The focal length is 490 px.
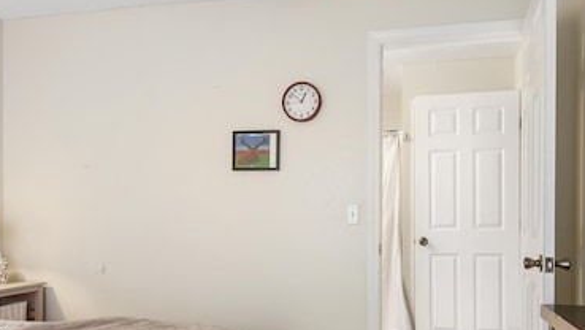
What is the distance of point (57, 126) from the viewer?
3.26m

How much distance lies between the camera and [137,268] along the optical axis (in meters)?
3.06

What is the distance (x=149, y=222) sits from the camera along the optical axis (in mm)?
3058

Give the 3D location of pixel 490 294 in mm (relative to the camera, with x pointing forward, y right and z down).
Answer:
(3548, 1483, 969)

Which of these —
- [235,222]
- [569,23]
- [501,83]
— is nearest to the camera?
[569,23]

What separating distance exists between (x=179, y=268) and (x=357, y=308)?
1104 mm

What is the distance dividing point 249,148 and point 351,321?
1151 mm

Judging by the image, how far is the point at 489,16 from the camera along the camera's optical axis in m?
2.62

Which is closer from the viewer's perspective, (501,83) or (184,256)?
(184,256)

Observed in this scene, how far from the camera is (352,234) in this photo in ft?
8.92

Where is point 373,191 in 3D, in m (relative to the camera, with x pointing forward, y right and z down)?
(2.70, 0.45, 0.15)

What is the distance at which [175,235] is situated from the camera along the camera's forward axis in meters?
3.01

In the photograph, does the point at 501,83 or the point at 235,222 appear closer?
the point at 235,222

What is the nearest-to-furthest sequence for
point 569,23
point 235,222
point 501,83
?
1. point 569,23
2. point 235,222
3. point 501,83

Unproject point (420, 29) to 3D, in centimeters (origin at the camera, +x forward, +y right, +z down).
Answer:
(270, 71, -74)

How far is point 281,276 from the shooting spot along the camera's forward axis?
9.24 ft

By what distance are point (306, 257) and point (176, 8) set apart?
5.62 feet

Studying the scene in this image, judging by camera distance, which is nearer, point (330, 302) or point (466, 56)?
point (330, 302)

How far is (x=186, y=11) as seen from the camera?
308 centimetres

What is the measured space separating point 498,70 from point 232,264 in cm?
252

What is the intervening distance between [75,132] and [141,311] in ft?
4.00

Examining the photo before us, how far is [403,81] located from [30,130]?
108 inches

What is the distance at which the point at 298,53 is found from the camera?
288 centimetres
